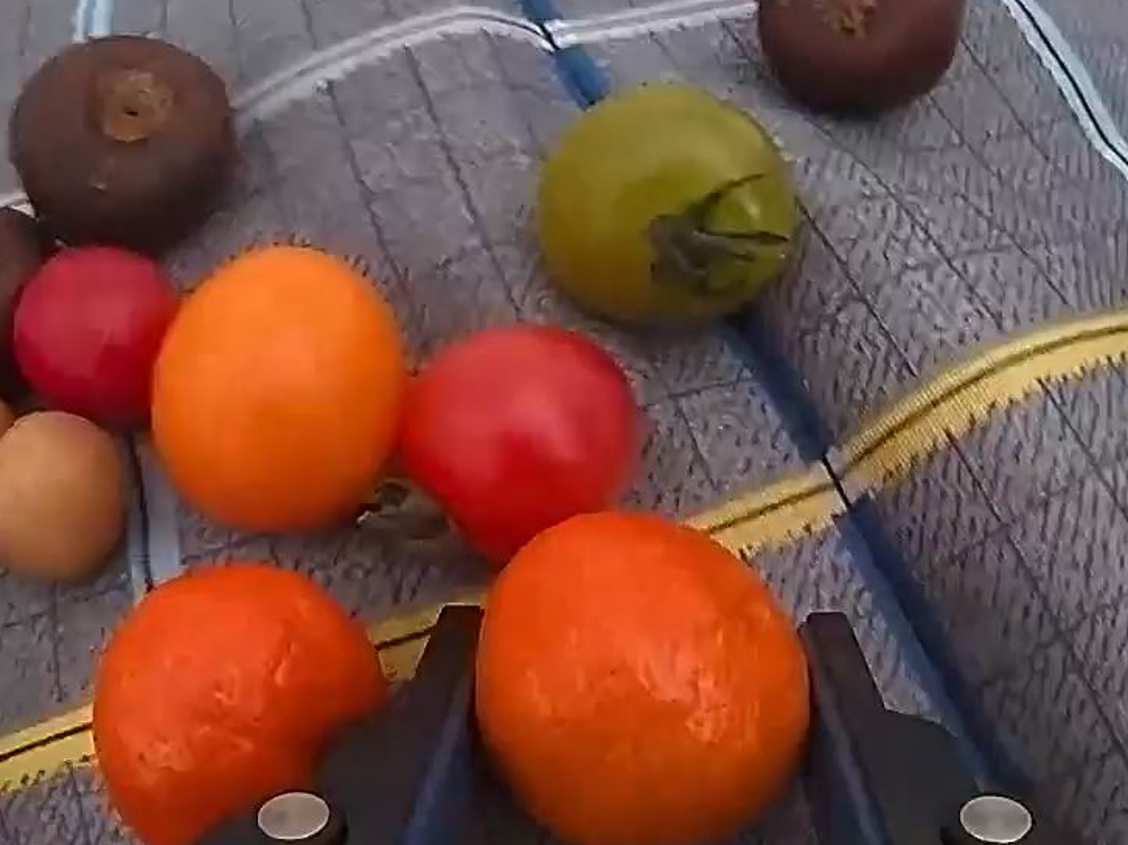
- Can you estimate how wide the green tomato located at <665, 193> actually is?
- 1.5 inches
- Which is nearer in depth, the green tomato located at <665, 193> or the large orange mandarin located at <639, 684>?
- The large orange mandarin
